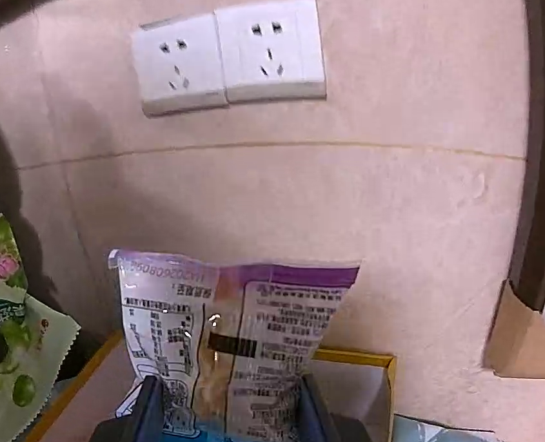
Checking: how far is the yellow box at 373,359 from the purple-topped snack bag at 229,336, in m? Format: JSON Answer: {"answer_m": 0.306}
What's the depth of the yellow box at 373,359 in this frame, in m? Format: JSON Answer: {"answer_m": 0.369}
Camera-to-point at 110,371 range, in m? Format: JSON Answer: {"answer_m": 0.414}
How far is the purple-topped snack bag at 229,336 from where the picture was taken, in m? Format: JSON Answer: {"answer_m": 0.105}
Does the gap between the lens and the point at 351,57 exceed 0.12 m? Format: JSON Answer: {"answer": true}
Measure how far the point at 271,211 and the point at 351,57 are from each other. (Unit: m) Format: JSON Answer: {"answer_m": 0.157}
